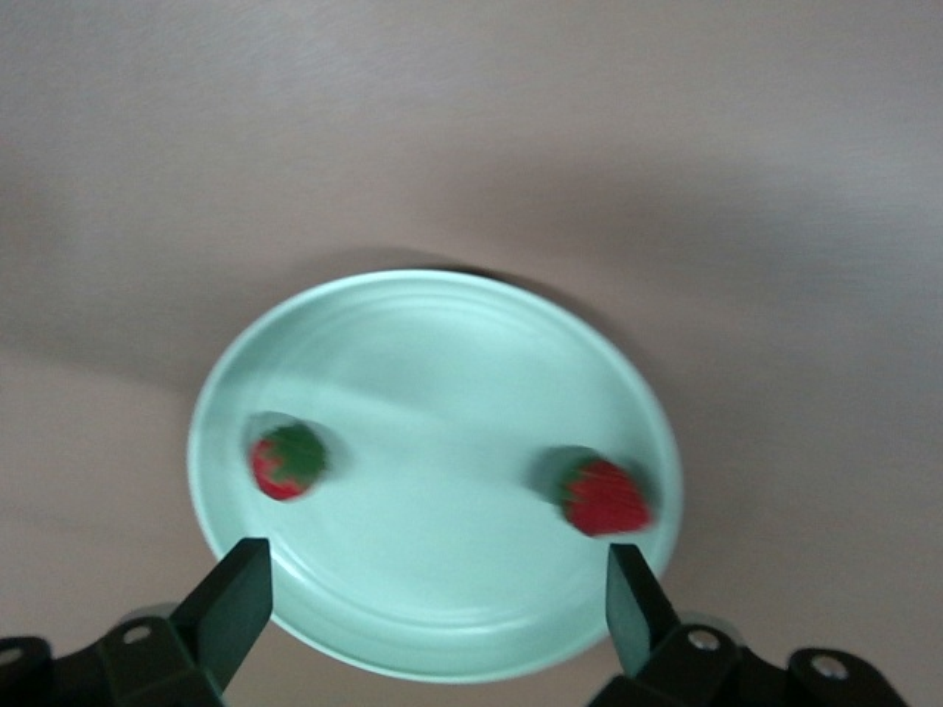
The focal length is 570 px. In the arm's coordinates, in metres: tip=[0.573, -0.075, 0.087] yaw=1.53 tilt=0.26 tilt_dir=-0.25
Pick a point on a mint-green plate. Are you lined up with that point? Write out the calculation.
Mint-green plate: pixel (423, 566)
Going straight down, the gripper lands at: (462, 436)
Gap right in the image ≈ -0.020 m
Gap up in the image ≈ -0.069 m
Image right, in the arm's axes = (cos(yaw), sin(yaw)) = (cos(1.53), sin(1.53)) = (0.041, 0.999)
Image up, in the arm's axes = (-sin(yaw), cos(yaw)) = (-0.999, 0.041)
Move = gap right · image right + gap up · image up = -0.020 · (0.041, 0.999) + (-0.069) · (-0.999, 0.041) = (0.068, -0.023) m
New position = tip + move = (0.573, -0.075) + (0.068, -0.023) = (0.641, -0.098) m
Length of the move = √(0.068² + (-0.023)²) = 0.072 m
Lined up (within 0.02 m)? 0.072 ≥ 0.02, so no
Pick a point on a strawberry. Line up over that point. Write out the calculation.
Strawberry: pixel (600, 500)
Going straight down, the gripper lands at: (462, 436)
Gap right in the image ≈ 0.057 m
Gap up in the image ≈ -0.016 m
Image right, in the arm's axes = (cos(yaw), sin(yaw)) = (cos(1.53), sin(1.53)) = (0.041, 0.999)
Image up, in the arm's axes = (-sin(yaw), cos(yaw)) = (-0.999, 0.041)
Move = gap right · image right + gap up · image up = 0.057 · (0.041, 0.999) + (-0.016) · (-0.999, 0.041) = (0.018, 0.056) m
New position = tip + move = (0.573, -0.075) + (0.018, 0.056) = (0.591, -0.019) m
Length of the move = √(0.018² + 0.056²) = 0.059 m
Lined up to begin with (within 0.02 m)? 0.059 ≥ 0.02, so no
